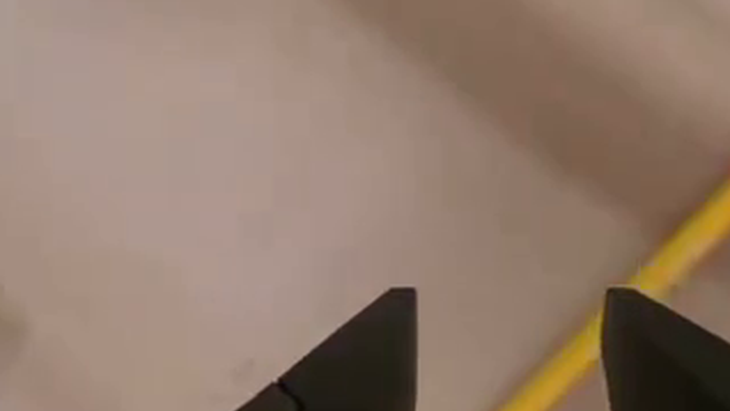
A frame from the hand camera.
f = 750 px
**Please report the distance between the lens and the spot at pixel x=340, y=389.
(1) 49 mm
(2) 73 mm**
(2) 73 mm

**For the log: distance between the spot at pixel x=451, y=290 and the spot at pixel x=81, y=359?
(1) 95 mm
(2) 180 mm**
(1) 95 mm

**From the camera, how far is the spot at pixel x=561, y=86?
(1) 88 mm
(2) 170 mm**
(2) 170 mm

